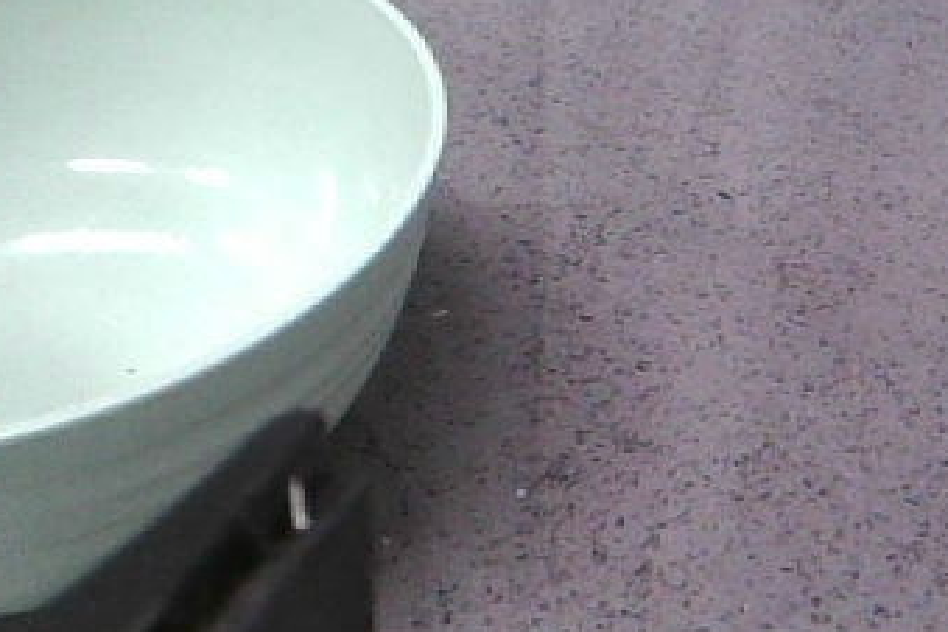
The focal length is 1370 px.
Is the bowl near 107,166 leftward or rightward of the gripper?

Left.

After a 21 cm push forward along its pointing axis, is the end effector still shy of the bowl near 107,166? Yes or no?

Yes.

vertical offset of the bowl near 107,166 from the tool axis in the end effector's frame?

Down 8.1 cm.

